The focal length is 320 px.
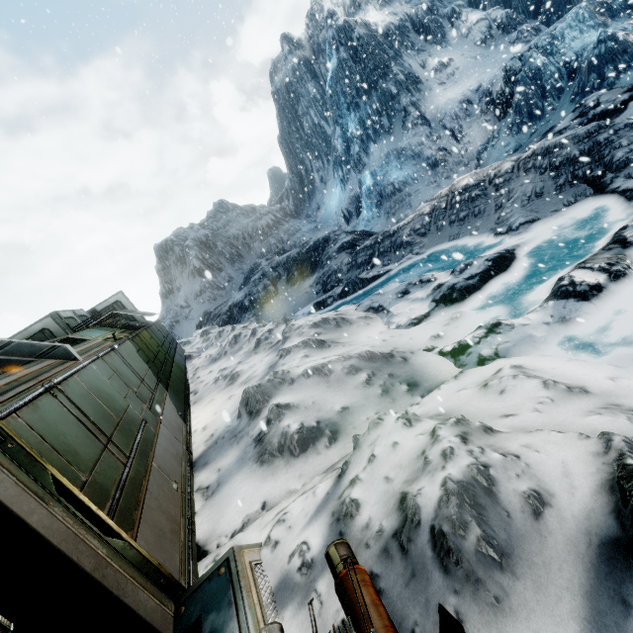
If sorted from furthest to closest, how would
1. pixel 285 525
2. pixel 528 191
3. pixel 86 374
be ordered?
pixel 528 191 → pixel 86 374 → pixel 285 525

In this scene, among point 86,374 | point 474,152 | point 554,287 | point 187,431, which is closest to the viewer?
point 86,374

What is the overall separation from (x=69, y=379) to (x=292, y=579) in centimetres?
391

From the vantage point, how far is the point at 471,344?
19.2 ft

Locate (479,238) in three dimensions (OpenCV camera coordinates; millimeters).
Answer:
(5695, -2718, 11078)

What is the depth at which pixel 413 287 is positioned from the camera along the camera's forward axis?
33.0 feet

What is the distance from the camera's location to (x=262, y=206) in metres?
46.4

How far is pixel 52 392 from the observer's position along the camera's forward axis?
3885 millimetres

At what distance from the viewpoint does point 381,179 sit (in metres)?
25.0

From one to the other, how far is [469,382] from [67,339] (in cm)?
1109

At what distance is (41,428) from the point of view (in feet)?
10.6

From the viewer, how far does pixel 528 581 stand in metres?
2.18

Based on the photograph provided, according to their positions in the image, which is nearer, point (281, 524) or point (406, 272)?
point (281, 524)

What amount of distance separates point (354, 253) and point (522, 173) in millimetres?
7856

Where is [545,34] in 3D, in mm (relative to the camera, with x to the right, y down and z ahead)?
(14254, -17579, 19703)

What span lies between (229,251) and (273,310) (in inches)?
791

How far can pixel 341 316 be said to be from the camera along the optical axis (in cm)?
1048

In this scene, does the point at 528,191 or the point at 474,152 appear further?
the point at 474,152

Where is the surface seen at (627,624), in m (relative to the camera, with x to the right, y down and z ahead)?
(1.82, 1.81, 1.86)

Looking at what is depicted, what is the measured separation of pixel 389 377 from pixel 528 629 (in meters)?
4.13

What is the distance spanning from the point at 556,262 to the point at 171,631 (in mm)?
9518

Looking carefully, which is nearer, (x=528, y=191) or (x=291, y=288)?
(x=528, y=191)

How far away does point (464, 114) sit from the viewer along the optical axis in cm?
2395
